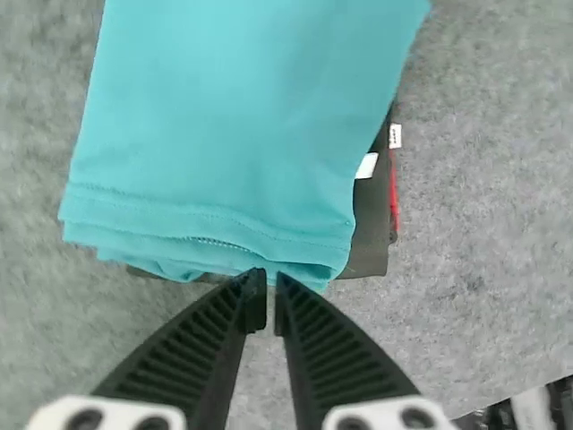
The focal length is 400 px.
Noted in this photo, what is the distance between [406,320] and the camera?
0.973 feet

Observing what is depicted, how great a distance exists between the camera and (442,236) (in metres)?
0.290

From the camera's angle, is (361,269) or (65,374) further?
(65,374)

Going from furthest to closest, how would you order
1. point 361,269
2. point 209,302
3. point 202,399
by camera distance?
point 361,269 > point 209,302 > point 202,399

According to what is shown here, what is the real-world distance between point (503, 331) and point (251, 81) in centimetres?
26.2

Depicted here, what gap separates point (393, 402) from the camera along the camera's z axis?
0.076 meters

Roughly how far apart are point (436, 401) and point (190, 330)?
27.5cm

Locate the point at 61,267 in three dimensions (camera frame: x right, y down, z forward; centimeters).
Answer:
(-14.8, 3.3, 25.5)

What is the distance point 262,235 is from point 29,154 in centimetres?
15.4

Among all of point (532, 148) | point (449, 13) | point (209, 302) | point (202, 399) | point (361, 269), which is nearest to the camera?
point (202, 399)

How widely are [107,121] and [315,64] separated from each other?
0.106 m

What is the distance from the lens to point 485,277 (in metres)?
0.300

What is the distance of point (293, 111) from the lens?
19.9 cm

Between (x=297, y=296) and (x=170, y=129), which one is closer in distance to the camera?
(x=297, y=296)

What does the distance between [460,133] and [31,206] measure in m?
0.280

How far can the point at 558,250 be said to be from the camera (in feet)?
0.999

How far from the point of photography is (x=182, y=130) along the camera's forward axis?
0.661 ft

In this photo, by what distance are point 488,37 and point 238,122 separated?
0.184 m

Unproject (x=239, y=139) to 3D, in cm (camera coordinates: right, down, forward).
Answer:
(-2.8, -3.8, 20.3)

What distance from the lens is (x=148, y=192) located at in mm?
202

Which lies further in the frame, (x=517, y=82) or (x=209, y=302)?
(x=517, y=82)

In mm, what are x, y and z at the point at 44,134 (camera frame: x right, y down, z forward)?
(-149, -48, 240)

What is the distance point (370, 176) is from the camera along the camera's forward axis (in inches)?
8.34
